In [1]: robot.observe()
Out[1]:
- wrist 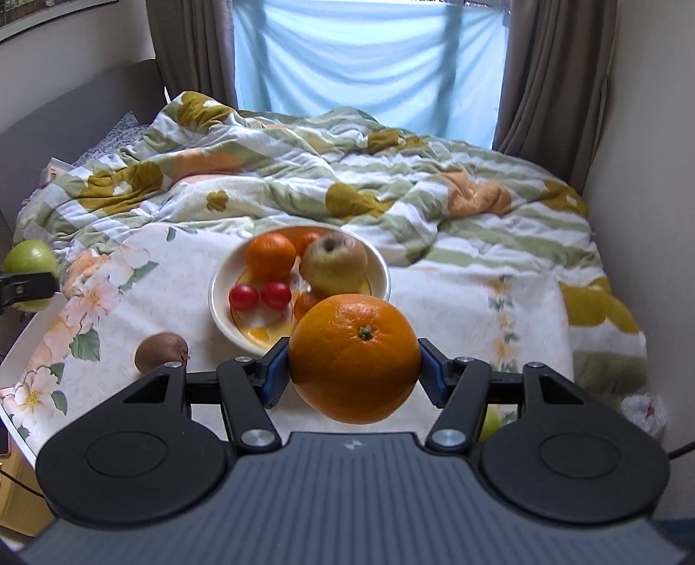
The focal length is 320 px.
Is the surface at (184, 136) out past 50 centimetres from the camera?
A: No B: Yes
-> B
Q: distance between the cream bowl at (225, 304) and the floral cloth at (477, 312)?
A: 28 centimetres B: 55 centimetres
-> A
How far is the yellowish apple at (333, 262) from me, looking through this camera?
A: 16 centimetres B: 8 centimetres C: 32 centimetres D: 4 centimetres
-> C
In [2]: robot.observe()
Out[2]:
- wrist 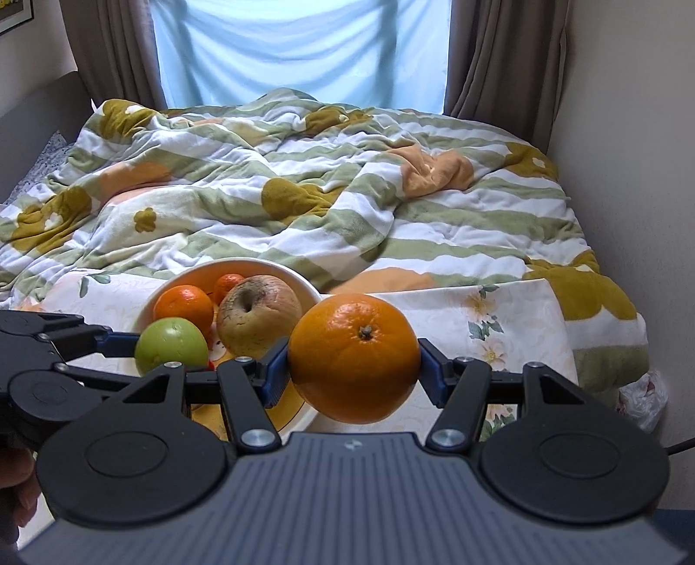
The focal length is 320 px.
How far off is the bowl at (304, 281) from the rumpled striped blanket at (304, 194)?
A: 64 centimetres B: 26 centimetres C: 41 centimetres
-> C
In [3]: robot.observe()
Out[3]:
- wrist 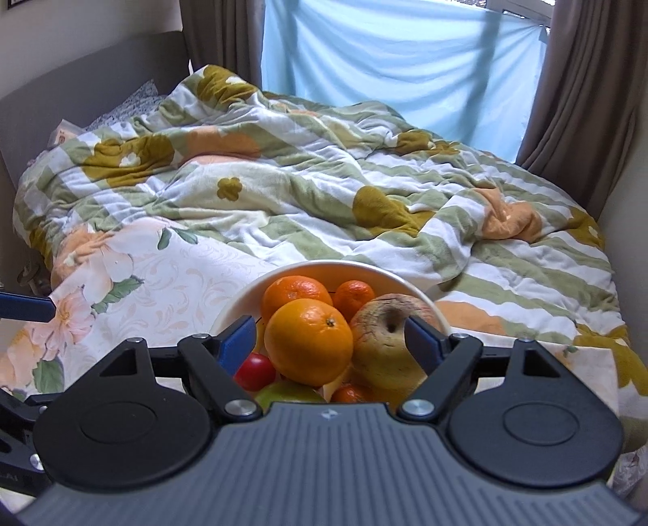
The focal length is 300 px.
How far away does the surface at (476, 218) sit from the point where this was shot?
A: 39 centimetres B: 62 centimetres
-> B
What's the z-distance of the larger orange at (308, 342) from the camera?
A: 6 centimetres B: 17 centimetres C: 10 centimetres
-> B
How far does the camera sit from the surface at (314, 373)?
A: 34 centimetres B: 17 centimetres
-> B
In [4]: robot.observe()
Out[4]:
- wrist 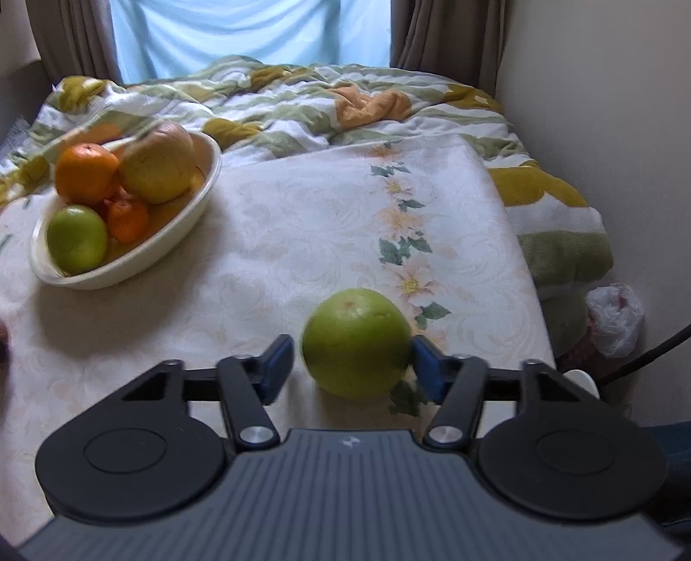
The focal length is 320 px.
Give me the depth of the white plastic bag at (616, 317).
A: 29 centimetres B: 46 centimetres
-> B
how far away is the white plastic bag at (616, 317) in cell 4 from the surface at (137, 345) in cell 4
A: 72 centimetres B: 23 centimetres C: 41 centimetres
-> A
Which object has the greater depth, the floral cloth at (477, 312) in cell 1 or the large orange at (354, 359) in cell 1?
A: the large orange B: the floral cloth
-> B
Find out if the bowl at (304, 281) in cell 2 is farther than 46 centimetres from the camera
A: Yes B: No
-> B
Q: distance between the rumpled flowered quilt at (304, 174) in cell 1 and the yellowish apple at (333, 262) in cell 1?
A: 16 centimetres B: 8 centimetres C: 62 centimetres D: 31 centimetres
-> C
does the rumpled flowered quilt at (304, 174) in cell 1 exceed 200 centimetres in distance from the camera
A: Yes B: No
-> B
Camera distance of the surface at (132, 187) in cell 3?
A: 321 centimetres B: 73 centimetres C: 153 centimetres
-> B
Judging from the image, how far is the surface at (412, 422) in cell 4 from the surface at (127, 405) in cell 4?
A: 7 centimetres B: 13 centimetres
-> B
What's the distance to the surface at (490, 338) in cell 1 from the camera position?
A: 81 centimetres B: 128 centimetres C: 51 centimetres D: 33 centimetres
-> D
